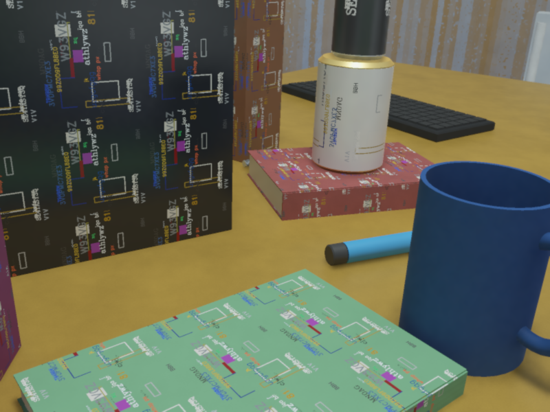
Q: please estimate depth for the book located at (333, 191)
(Unit: inches)
A: 21.5
Q: What is the distance between the camera and the can located at (351, 114) (inches)?
A: 21.9
Q: how far away is pixel (387, 411) from the camera in this shot
(Unit: inches)
A: 11.6
Q: So how far away from us is pixel (128, 147) in this picture (inches)?
A: 17.4
Q: what's the real distance the marker located at (368, 248) to the book located at (333, 191)
(Unit: inches)
A: 3.7
